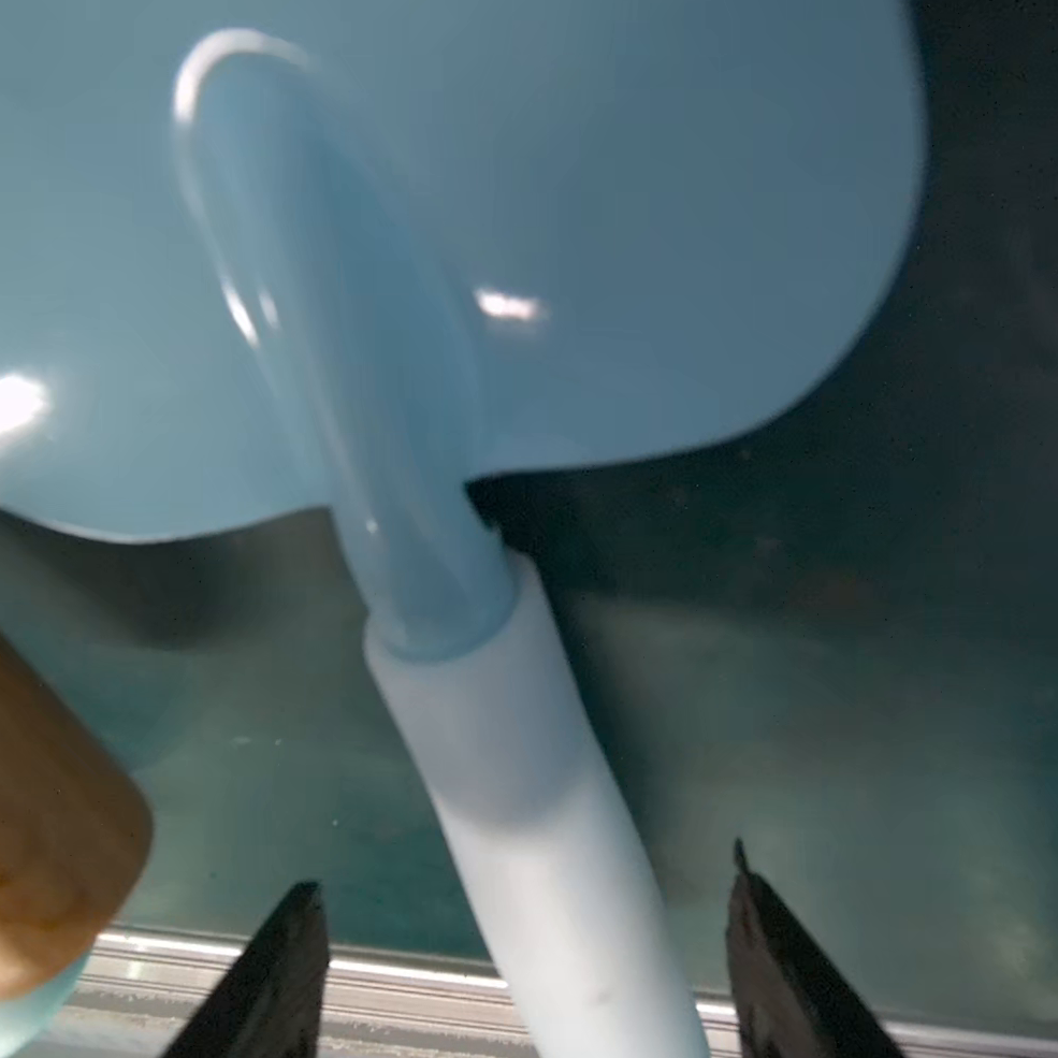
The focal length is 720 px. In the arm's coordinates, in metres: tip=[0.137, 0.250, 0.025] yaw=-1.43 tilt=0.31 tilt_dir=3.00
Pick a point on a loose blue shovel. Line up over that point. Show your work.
Loose blue shovel: pixel (376, 198)
Spot straight below the gripper: (550, 945)
Offset right in the picture ≈ -0.016 m
Offset up in the picture ≈ 0.082 m
Picture right, in the arm's axes = (cos(yaw), sin(yaw)) = (cos(-1.43), sin(-1.43)) = (0.140, -0.990)
Picture up, in the arm's axes = (-sin(yaw), cos(yaw)) = (0.990, 0.140)
Move = offset right × picture right + offset up × picture up = -0.016 × (0.140, -0.990) + 0.082 × (0.990, 0.140) = (0.079, 0.027) m
Goal = tip + move = (0.137, 0.250) + (0.079, 0.027) = (0.216, 0.277) m
Length of the move = √(0.079² + 0.027²) = 0.083 m
Already lined up (within 0.02 m)? 0.083 ≥ 0.02, so no
